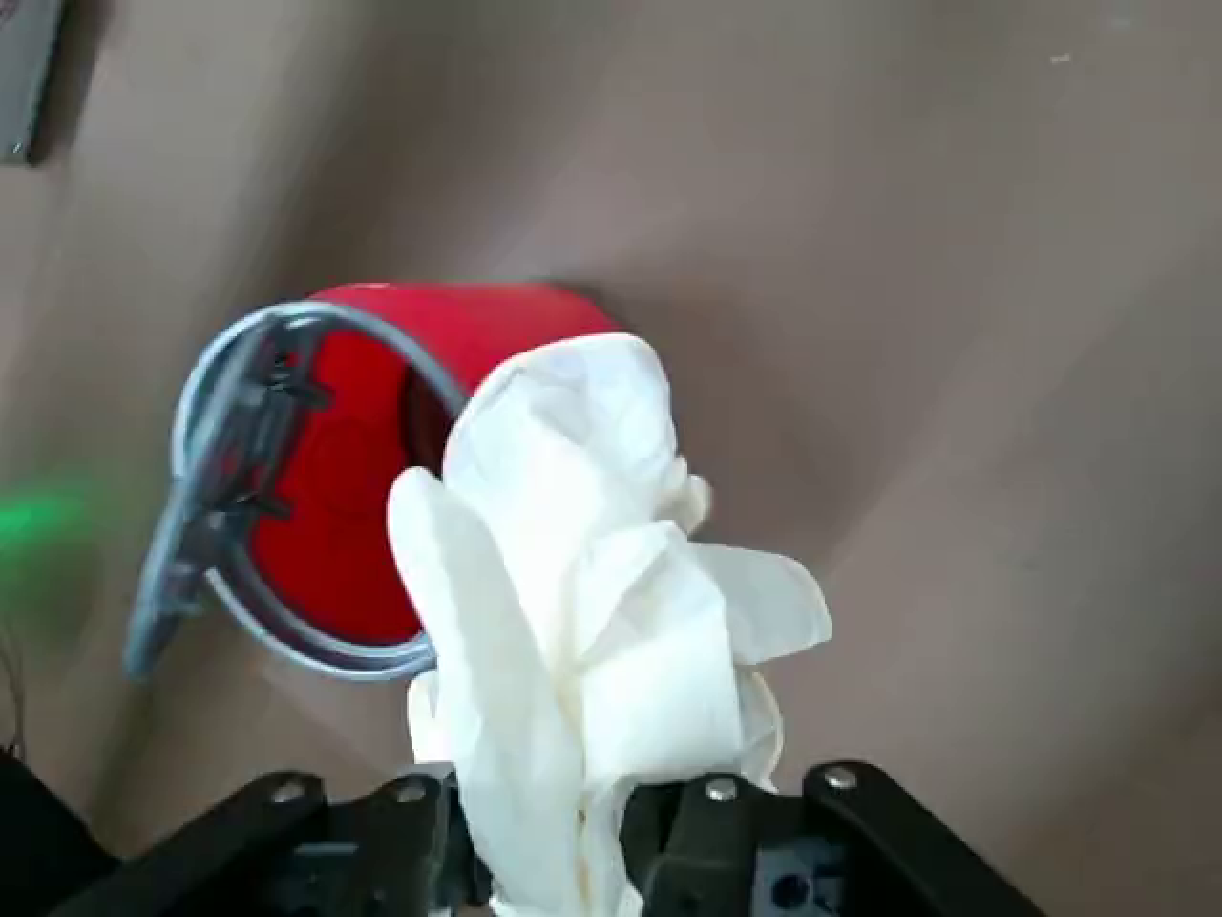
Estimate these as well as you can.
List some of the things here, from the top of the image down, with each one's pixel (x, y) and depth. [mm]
- red cylindrical container: [260, 358], 305 mm
- dark gray metal object: [239, 407], 308 mm

